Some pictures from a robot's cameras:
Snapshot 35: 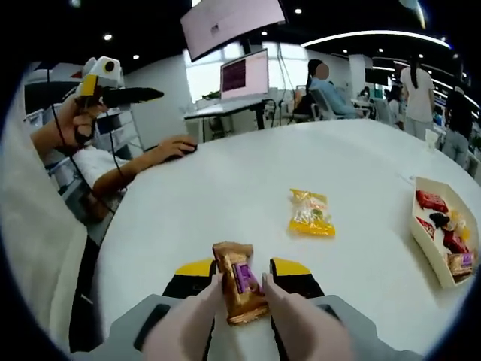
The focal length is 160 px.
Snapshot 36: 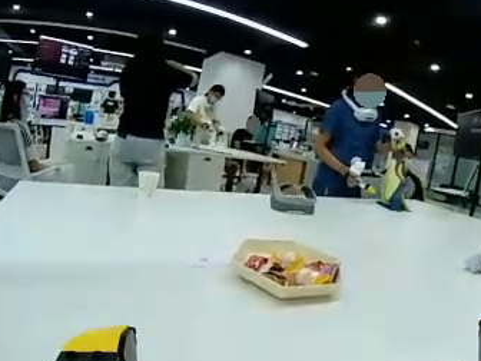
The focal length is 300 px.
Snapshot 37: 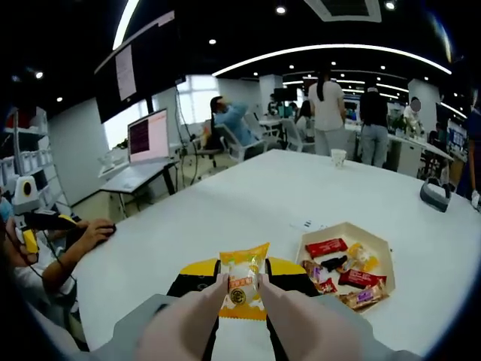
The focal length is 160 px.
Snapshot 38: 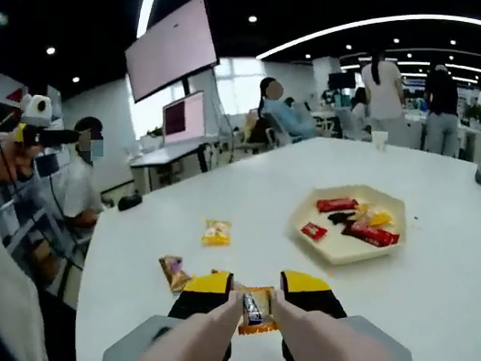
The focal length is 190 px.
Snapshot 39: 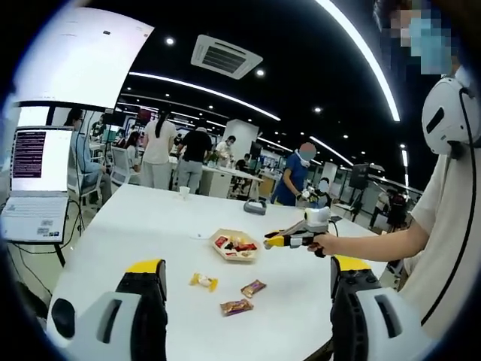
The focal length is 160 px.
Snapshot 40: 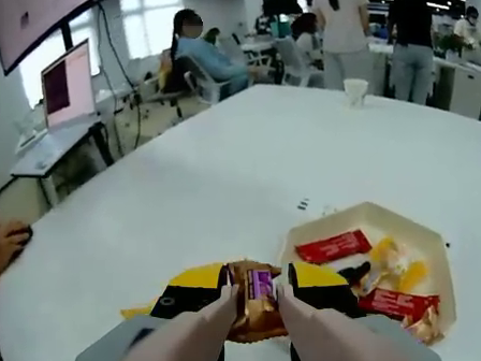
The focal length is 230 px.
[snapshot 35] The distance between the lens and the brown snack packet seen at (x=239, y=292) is 0.103 m.
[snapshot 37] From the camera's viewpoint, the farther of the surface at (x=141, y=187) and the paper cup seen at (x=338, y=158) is the paper cup seen at (x=338, y=158).
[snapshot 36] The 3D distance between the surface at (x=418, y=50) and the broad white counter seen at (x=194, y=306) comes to 4.546 m.
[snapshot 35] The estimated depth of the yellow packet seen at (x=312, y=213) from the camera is 0.164 m.
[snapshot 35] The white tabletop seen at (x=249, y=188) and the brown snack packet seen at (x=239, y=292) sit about 0.168 m from each other.
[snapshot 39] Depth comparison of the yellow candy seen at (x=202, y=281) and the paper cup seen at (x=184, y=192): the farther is the paper cup.
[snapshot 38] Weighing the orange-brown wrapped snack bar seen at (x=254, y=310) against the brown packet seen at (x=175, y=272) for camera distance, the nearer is the orange-brown wrapped snack bar.
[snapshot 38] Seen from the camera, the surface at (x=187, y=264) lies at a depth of 0.294 m.
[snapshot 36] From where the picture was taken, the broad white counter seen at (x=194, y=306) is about 0.411 m away.
